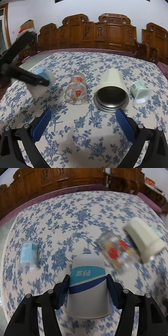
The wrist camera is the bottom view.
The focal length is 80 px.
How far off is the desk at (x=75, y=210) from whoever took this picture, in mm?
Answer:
approx. 316 mm
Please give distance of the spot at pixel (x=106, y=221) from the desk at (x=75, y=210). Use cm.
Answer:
approx. 14.2 cm
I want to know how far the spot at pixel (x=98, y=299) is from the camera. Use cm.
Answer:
approx. 7.9 cm
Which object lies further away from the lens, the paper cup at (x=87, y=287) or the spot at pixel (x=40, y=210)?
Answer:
the spot at pixel (x=40, y=210)
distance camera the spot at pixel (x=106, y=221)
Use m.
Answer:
approx. 0.280 m
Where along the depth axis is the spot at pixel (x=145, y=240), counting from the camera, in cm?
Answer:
approx. 16.2 cm
